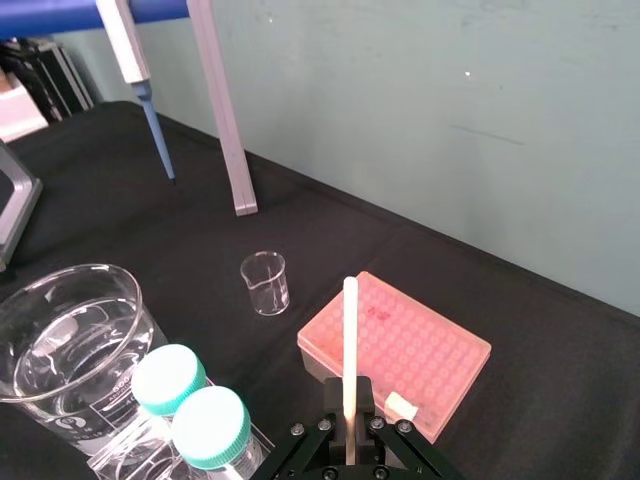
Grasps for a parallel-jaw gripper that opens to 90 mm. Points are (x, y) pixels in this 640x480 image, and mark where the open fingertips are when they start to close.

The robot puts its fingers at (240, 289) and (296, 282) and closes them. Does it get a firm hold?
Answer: Yes

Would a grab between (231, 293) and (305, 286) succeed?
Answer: Yes

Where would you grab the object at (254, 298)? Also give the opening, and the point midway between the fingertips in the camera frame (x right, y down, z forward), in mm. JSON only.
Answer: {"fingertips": [[236, 297], [299, 281]], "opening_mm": 60, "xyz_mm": [-52, 40, 368]}

